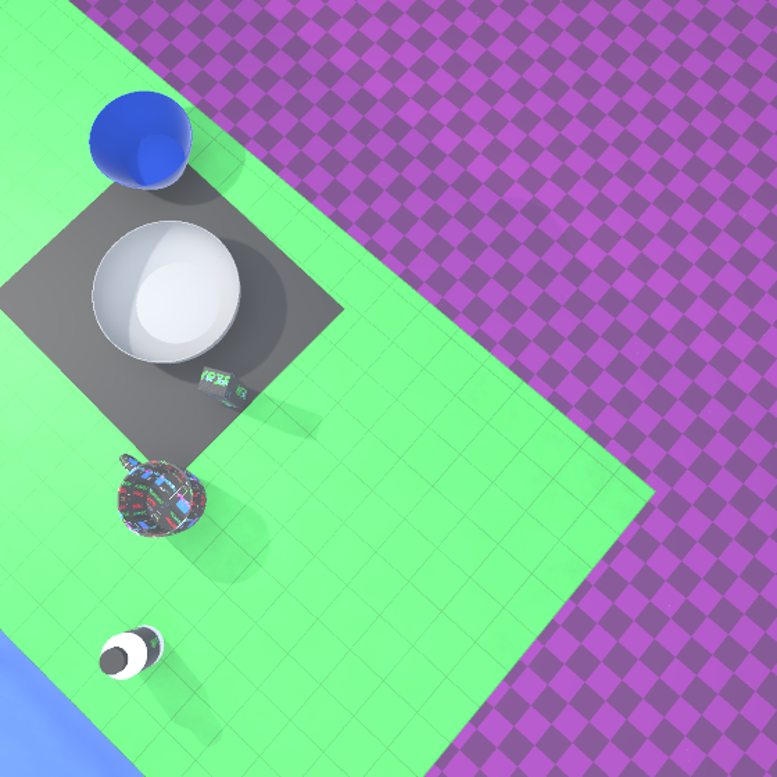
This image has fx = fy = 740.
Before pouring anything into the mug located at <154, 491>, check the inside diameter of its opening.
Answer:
Approx. 9 centimetres
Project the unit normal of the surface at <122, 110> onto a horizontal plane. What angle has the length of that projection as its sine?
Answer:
Approx. 69°
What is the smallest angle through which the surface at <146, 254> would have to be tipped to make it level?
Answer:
Approx. 42°
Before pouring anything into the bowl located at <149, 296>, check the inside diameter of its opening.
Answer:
Approx. 20 centimetres
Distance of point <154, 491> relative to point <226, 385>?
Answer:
Approx. 20 centimetres
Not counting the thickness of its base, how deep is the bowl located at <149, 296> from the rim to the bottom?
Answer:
Approx. 6 centimetres
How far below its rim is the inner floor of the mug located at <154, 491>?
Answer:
Approx. 9 centimetres
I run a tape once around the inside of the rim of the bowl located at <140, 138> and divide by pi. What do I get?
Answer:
Approx. 14 centimetres
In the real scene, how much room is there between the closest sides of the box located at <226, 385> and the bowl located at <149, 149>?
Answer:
Approx. 28 centimetres
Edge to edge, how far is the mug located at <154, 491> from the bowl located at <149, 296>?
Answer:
Approx. 12 centimetres
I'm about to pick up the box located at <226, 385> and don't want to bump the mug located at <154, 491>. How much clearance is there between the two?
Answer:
Approx. 10 centimetres
